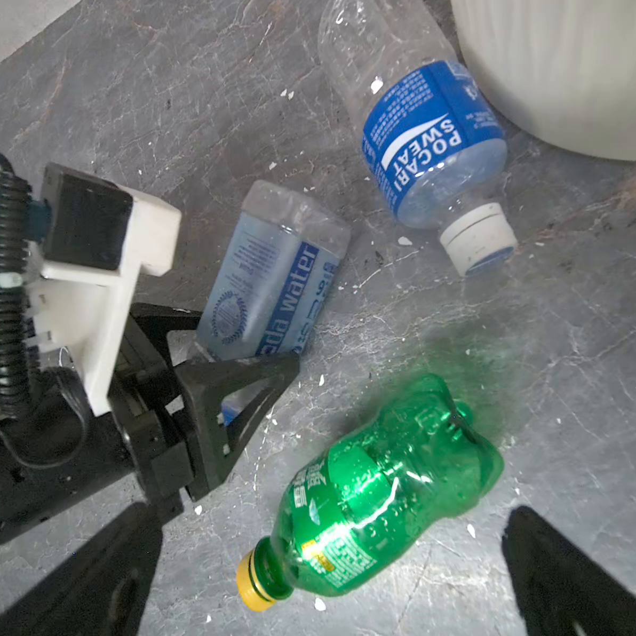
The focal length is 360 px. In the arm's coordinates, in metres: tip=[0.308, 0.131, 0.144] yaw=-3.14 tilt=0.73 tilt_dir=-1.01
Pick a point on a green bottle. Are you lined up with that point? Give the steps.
Green bottle: at (384, 490)
Where the gripper would land if lowered vertically: (401, 455)
Error right in the image ~ -0.008 m
Error up in the image ~ -0.014 m
Image right, in the arm's axes = (cos(yaw), sin(yaw)) = (cos(-3.14), sin(-3.14)) = (-1.000, -0.002)
Image up, in the arm's axes = (-sin(yaw), cos(yaw)) = (0.002, -1.000)
Move = error right * image right + error up * image up = -0.008 * (-1.000, -0.002) + (-0.014) * (0.002, -1.000) = (0.008, 0.014) m
Goal = tip + move = (0.308, 0.131) + (0.008, 0.014) = (0.316, 0.145) m
Distance to move = sqrt(0.008**2 + 0.014**2) = 0.016 m
Lined up (within 0.02 m)? 0.016 < 0.02, so yes
